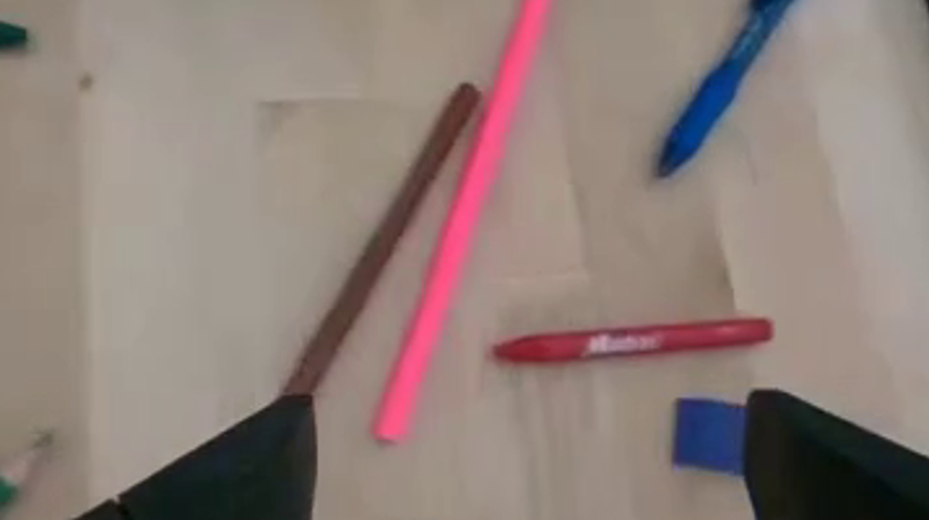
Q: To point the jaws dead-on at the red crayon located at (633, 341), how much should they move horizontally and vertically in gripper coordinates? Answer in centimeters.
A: 4 centimeters to the right, 5 centimeters down
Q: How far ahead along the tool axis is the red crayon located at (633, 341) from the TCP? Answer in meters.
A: 0.13 meters
